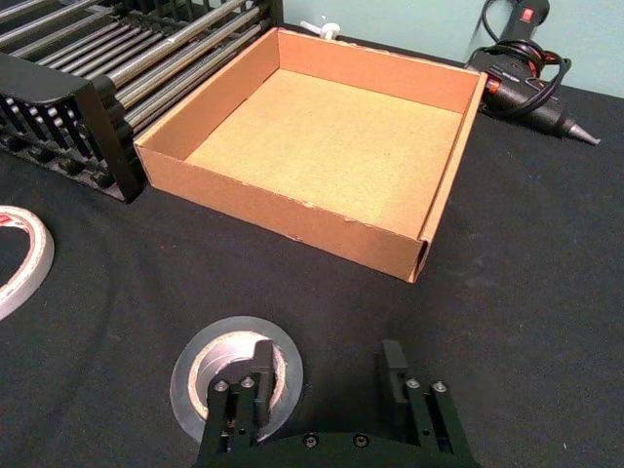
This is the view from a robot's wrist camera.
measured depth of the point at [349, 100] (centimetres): 35.3
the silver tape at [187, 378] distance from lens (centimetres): 18.6
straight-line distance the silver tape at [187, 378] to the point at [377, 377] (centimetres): 9.4
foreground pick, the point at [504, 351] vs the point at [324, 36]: point at [504, 351]
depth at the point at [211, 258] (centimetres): 24.2
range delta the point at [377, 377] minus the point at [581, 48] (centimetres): -16.4
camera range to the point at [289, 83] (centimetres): 37.3
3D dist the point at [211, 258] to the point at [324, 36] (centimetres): 29.8
